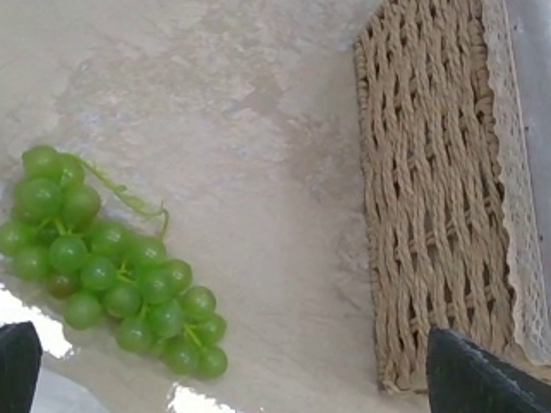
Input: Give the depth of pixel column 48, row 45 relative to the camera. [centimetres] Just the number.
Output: 40.5
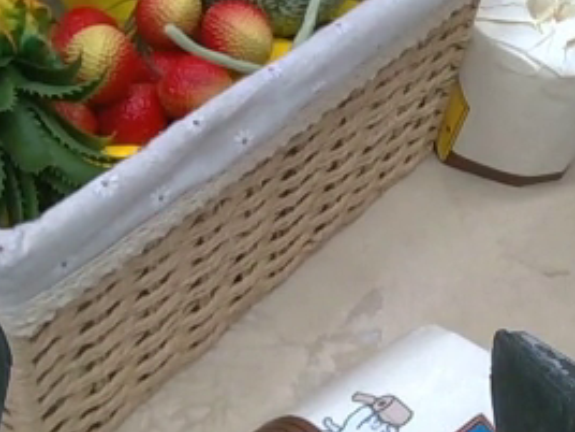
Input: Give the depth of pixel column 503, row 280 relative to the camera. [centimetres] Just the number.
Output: 53.5
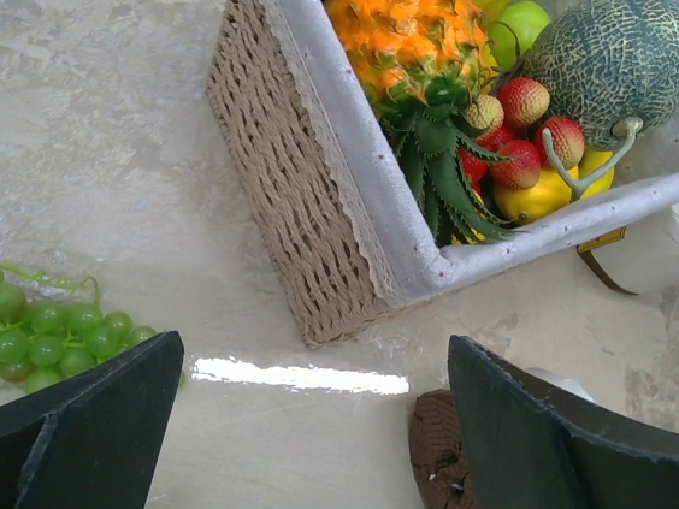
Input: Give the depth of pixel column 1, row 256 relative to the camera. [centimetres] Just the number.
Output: 30.9
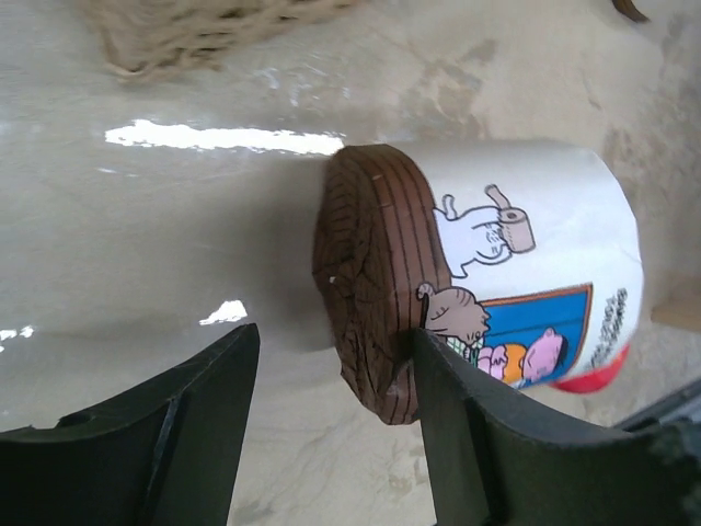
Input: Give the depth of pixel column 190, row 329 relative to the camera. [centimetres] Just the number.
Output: 19.7
